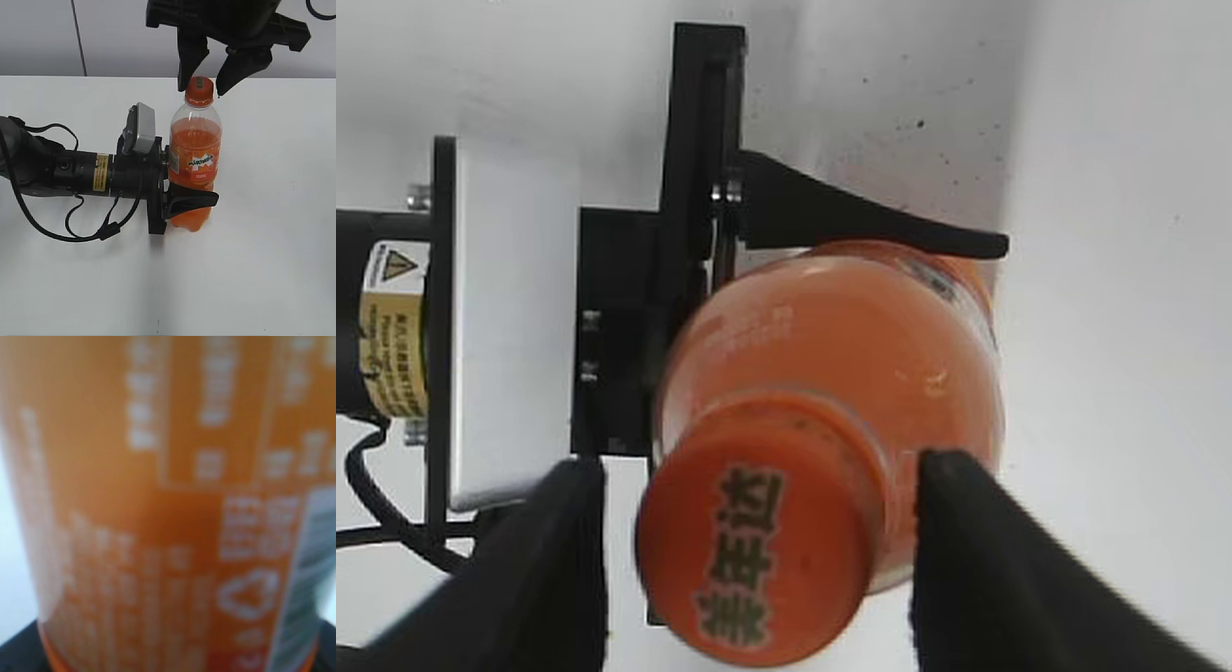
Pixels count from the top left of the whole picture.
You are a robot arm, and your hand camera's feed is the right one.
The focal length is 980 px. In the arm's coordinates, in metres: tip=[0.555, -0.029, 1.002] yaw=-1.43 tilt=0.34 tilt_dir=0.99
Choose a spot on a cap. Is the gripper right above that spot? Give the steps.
Cap: at (758, 546)
Spot straight below the gripper: (762, 527)
Gap right in the image ≈ 0.002 m
Gap up in the image ≈ 0.003 m
Image right, in the arm's axes = (cos(yaw), sin(yaw)) = (cos(-1.43), sin(-1.43)) = (0.140, -0.990)
Image up, in the arm's axes = (-sin(yaw), cos(yaw)) = (0.990, 0.140)
Move = gap right × image right + gap up × image up = 0.002 × (0.140, -0.990) + 0.003 × (0.990, 0.140) = (0.003, -0.002) m
Goal = tip + move = (0.555, -0.029) + (0.003, -0.002) = (0.558, -0.031) m
Distance to move = √(0.003² + (-0.002)²) = 0.004 m
Lined up (within 0.02 m)? 0.004 < 0.02, so yes
